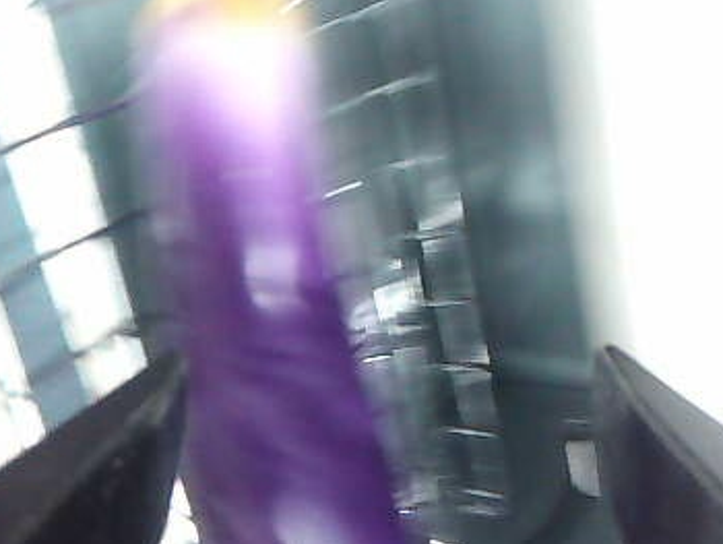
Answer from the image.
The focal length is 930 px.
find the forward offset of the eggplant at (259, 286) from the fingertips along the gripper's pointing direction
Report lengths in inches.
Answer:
2.1
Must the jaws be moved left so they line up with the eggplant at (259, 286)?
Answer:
yes
